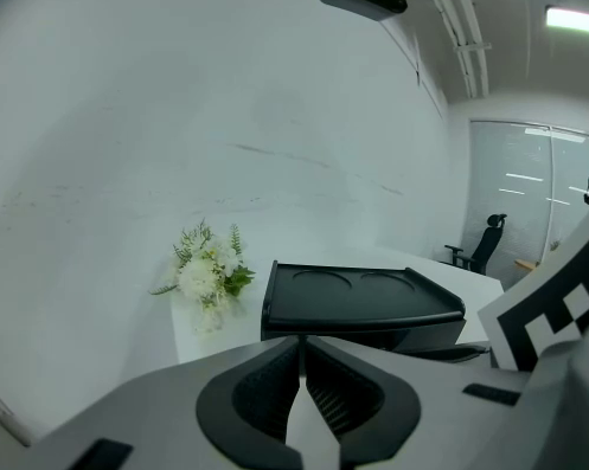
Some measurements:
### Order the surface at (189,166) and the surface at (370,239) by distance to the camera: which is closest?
the surface at (189,166)

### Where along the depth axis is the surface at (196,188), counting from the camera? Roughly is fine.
about 35cm

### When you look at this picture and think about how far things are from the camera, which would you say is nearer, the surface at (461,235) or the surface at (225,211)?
the surface at (225,211)

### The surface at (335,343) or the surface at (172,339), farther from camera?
the surface at (172,339)

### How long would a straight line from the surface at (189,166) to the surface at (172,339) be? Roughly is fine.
about 32cm

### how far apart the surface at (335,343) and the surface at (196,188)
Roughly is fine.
about 39cm

